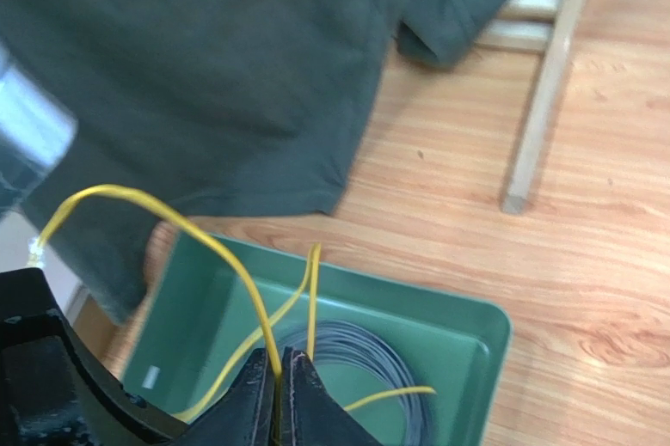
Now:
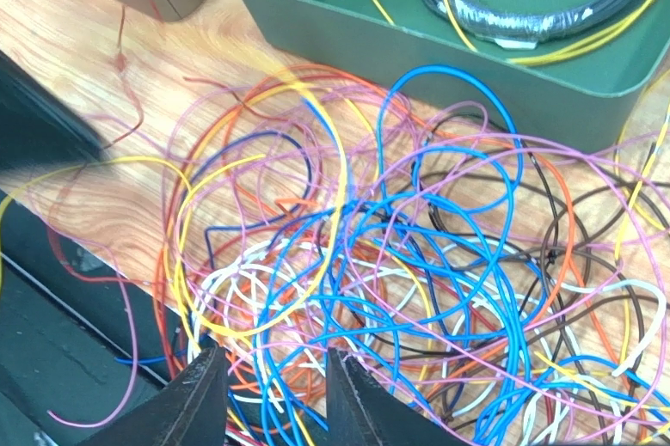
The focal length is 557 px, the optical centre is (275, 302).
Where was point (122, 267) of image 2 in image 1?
out of view
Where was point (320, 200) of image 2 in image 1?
out of view
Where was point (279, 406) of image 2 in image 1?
out of view
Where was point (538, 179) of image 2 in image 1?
out of view
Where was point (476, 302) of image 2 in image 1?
out of view
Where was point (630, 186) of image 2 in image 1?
out of view
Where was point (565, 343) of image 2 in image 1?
out of view
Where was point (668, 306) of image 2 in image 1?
out of view
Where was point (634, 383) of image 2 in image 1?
out of view
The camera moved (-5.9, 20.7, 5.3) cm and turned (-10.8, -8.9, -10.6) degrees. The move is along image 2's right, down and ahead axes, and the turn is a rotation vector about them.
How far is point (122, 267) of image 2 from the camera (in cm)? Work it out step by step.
Same point in image 1: out of view, so can't triangulate
Depth ≈ 33.4 cm
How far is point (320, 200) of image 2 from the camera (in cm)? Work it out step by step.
Same point in image 1: out of view, so can't triangulate
Depth ≈ 30.0 cm
